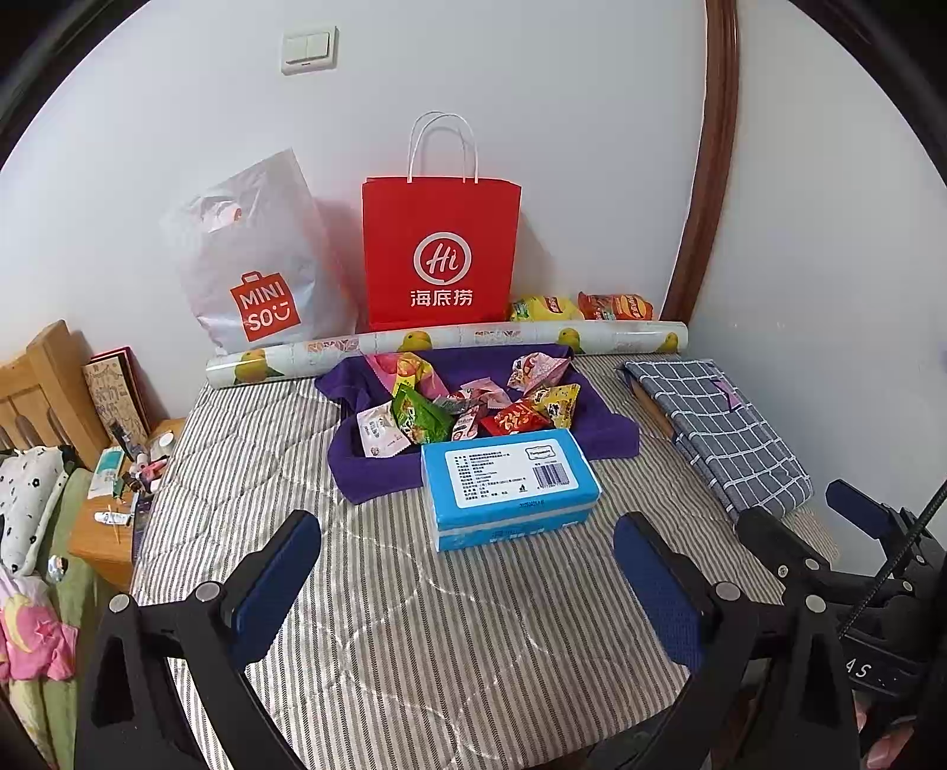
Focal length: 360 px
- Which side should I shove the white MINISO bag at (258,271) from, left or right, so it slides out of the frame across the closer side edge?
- right
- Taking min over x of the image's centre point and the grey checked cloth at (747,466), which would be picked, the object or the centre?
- the centre
